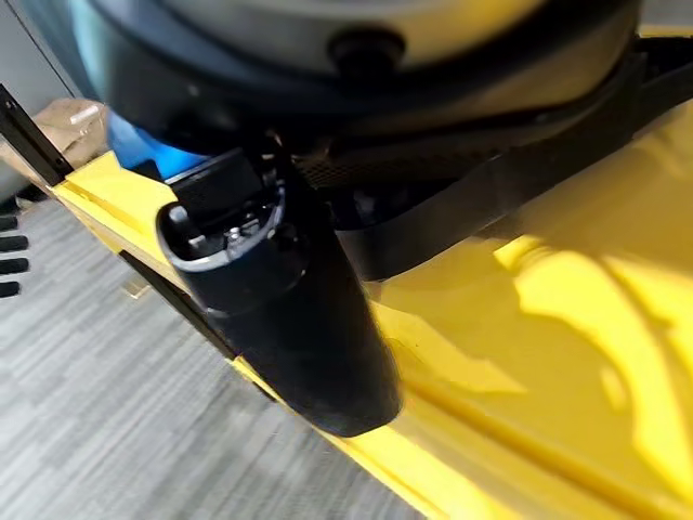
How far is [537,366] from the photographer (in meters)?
0.13

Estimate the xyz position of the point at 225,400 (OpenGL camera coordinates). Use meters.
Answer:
(-0.306, -0.331, -0.835)

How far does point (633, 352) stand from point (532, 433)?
0.168 ft

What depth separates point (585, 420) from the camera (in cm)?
11.1

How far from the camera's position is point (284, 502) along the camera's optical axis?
0.69 m

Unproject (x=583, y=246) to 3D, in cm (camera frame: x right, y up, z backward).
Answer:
(11.2, 1.1, -15.4)

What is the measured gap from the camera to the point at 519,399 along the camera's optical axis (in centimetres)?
11.9

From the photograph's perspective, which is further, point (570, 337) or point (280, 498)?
point (280, 498)

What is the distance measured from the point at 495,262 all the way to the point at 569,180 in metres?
0.07

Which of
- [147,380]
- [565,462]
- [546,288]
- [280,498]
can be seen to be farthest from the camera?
[147,380]

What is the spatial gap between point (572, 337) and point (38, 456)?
1.22 m

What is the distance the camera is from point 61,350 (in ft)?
3.32

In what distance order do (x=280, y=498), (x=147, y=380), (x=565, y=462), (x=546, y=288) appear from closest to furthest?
(x=565, y=462) → (x=546, y=288) → (x=280, y=498) → (x=147, y=380)

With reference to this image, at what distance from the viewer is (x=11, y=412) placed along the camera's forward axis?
91.7 centimetres

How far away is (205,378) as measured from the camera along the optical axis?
87.7cm

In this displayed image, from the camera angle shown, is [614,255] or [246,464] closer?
[614,255]

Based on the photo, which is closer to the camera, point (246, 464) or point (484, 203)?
point (484, 203)

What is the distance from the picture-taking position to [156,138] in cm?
5.3

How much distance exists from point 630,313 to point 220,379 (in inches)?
35.55

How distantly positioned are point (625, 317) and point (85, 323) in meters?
1.33

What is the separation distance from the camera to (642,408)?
110 millimetres

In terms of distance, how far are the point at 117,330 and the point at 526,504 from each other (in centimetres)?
119.2

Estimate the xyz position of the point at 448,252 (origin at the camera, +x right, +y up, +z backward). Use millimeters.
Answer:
(53, 9, -168)
